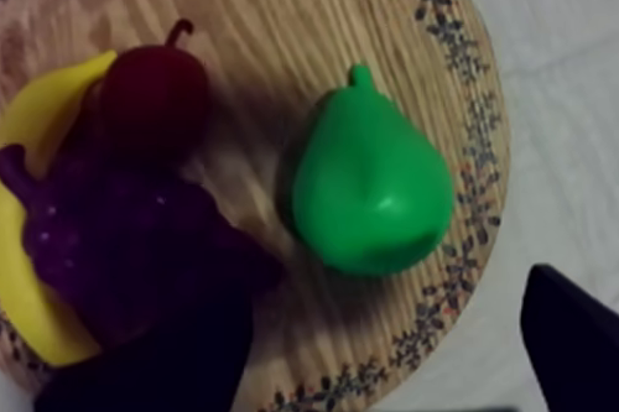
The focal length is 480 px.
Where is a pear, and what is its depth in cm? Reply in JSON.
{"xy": [369, 188], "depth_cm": 18.2}
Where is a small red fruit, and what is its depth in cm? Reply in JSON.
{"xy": [151, 95], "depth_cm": 17.0}
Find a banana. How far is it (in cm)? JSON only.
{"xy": [10, 231], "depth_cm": 16.0}
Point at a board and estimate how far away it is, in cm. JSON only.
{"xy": [276, 22], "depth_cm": 22.9}
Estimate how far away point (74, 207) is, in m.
0.152
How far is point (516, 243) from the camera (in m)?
0.279
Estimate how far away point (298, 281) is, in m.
0.239
